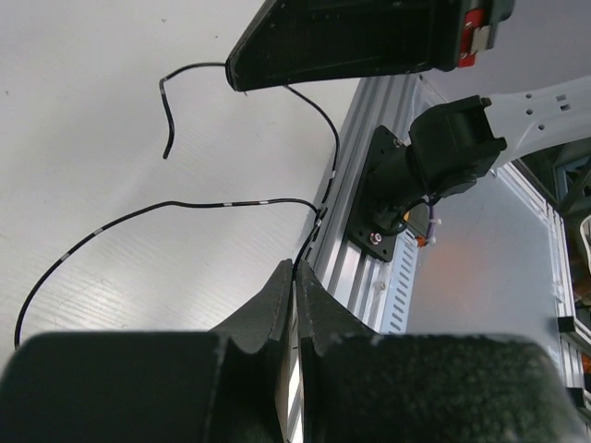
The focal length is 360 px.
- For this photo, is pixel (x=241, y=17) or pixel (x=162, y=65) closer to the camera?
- Pixel (x=162, y=65).
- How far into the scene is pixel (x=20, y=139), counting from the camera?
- 251 millimetres.
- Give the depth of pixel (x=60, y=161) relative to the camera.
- 261 millimetres.
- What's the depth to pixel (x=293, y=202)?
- 381 millimetres.
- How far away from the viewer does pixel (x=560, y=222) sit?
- 862 millimetres.
